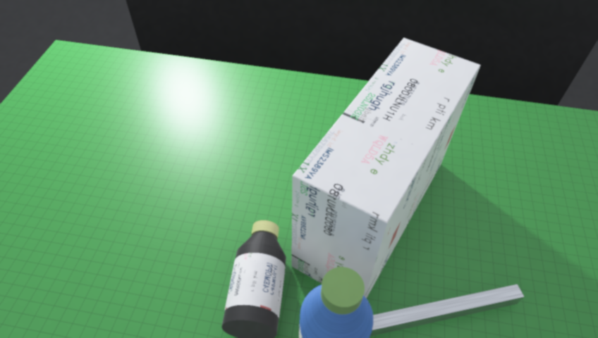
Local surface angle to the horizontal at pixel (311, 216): 90 deg
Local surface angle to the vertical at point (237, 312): 66 deg
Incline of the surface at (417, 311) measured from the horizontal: 0 deg
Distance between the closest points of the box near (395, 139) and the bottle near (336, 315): 1.7 inches
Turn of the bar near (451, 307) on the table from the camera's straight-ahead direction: 76 deg
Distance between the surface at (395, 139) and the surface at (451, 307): 7.6 inches
